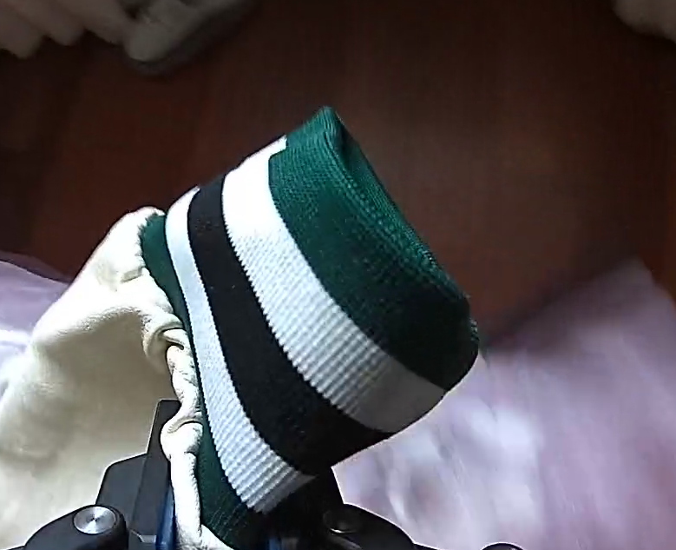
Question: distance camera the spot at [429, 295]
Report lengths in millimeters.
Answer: It's roughly 66 millimeters from the lens.

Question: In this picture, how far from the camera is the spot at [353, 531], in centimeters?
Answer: 8.0 centimeters from the camera.

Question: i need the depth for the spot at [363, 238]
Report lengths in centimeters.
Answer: That's 6.6 centimeters.

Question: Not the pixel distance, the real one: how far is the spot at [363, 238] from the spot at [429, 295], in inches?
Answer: Roughly 0.4 inches.

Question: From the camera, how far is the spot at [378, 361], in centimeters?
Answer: It's about 6.8 centimeters away.

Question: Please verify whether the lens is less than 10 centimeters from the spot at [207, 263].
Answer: yes

